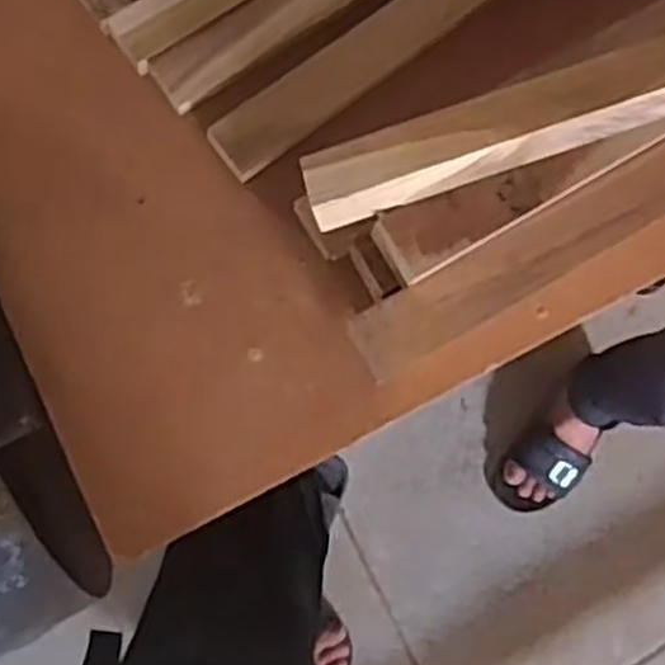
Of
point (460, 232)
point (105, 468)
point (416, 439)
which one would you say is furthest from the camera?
point (416, 439)

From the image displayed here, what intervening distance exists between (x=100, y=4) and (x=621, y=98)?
13.85 inches

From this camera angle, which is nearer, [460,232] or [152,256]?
[460,232]

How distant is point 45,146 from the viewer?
0.604m

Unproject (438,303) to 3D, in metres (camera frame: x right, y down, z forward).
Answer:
(0.061, -0.018, 0.536)

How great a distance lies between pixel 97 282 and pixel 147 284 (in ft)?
0.110

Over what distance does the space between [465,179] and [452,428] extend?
3.117 ft

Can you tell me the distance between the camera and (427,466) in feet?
4.634

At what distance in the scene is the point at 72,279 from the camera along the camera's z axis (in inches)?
23.86

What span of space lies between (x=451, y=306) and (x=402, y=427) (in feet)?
2.864

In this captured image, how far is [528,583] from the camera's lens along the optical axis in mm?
1432

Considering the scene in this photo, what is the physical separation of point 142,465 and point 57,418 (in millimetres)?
62

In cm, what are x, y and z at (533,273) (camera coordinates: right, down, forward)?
(11.9, -3.6, 54.8)

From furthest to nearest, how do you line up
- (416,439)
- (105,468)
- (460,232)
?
(416,439) > (105,468) > (460,232)

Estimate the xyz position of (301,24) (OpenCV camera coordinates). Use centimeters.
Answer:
(-2.2, -21.8, 62.3)

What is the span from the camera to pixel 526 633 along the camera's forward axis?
4.686 feet

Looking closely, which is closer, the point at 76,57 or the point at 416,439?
the point at 76,57

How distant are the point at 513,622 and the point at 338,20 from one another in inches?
41.56

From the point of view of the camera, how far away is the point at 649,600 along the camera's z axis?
1461 mm

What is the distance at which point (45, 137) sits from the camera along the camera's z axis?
60.5 cm

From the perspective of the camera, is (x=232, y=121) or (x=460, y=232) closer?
(x=460, y=232)

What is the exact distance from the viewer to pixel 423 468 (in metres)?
1.410

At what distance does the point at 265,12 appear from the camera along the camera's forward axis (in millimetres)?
619
